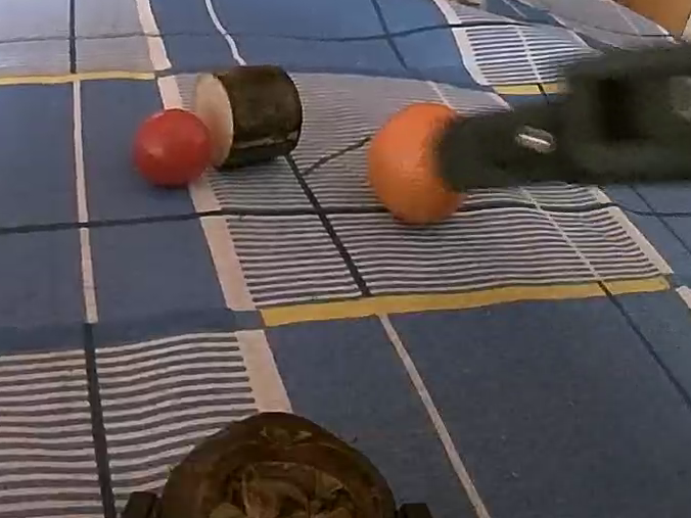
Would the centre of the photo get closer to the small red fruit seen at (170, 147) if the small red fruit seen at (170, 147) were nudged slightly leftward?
No.
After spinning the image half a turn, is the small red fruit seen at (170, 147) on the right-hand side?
Yes.
